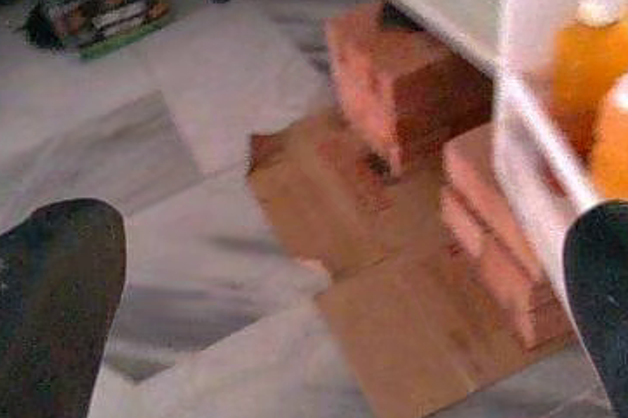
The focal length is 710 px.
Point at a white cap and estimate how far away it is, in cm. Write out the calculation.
Pixel: (602, 7)
Edge pixels: (578, 9), (621, 9)
Apparent size = 621 - 578 = 43 px
Physical size ≈ 3.1 cm
Depth = focal length * physical size / apparent size = 710 * 3.1 / 43 = 51.2 cm
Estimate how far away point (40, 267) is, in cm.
7.3
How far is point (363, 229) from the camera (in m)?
1.044
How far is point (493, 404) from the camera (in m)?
0.847
